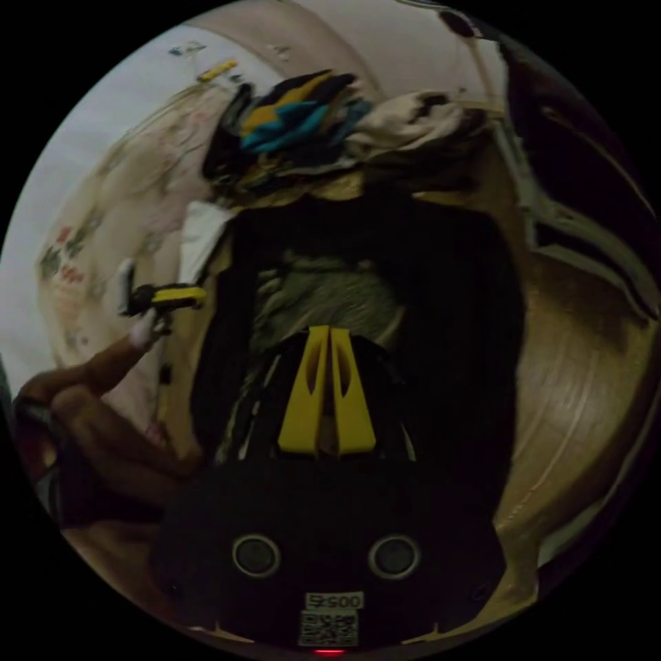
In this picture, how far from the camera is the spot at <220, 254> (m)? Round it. 0.85 metres
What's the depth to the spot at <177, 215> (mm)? 830 millimetres
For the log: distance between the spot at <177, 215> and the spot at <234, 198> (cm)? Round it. 38 centimetres
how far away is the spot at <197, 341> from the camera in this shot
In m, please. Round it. 0.81 metres
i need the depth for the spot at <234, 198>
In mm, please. 982 millimetres
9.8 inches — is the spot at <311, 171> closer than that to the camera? Nope
